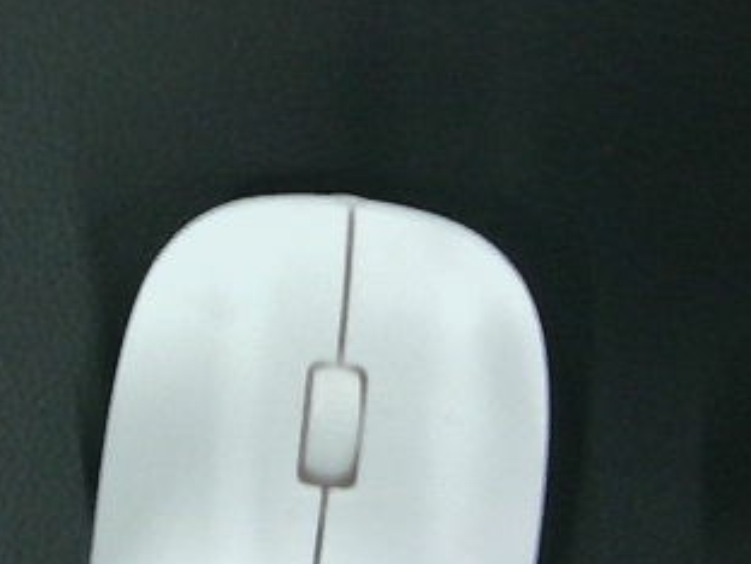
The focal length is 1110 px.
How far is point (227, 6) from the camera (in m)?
0.151
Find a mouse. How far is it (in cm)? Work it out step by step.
Pixel: (323, 480)
Endpoints: (100, 489), (541, 528)
Span in pixels = sqrt((541 - 100)^2 + (528 - 489)^2) = 443 px
Actual span ≈ 5.7 cm
Depth = focal length * actual span / span in pixels = 1110 * 5.7 / 443 = 14.3 cm
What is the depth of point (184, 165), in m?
0.156
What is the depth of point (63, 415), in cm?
16.4
